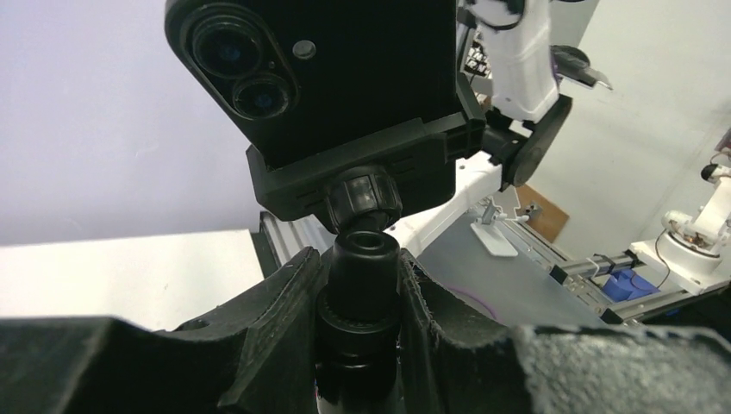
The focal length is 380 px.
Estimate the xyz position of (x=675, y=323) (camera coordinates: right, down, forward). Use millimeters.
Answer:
(606, 222, 734)

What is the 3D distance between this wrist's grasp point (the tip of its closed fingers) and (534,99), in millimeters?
364

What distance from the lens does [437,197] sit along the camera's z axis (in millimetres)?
154

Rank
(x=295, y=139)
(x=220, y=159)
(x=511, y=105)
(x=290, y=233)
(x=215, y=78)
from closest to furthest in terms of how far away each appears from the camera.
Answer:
(x=215, y=78), (x=295, y=139), (x=511, y=105), (x=220, y=159), (x=290, y=233)

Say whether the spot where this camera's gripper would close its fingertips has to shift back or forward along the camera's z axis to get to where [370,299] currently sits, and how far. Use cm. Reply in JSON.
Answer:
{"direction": "back", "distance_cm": 6.0}

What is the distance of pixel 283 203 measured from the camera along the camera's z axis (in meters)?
0.130

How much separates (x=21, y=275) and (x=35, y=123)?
19.6cm

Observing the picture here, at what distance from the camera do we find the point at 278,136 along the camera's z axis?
0.116 m

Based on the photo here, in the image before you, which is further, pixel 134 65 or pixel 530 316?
pixel 530 316

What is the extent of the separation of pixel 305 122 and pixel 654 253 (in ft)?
3.134

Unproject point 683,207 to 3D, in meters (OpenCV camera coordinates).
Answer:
(1.526, -0.019, 1.804)

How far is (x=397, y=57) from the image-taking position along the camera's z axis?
0.105m

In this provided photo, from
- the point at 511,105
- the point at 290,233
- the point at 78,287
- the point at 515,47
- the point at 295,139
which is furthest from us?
the point at 290,233

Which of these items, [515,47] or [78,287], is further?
[78,287]

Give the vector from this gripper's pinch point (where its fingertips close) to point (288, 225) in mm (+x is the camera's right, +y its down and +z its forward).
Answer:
(-148, 10, 544)

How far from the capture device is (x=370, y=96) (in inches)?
4.45

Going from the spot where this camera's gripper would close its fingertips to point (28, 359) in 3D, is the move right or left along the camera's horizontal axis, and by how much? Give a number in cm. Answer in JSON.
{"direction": "left", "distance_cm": 2.5}

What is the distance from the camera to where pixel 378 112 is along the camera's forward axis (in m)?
0.119

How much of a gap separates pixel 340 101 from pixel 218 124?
21.10 inches

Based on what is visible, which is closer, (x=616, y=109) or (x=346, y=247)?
(x=346, y=247)

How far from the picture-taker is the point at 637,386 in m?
0.032

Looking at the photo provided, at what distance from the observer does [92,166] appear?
1.757 feet

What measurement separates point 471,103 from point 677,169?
2240 mm

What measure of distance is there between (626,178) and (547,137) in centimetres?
193.7

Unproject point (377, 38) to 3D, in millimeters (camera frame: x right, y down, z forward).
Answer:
(2, -46, 99)

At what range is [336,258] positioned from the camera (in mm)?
100

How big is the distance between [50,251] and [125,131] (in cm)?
19.4
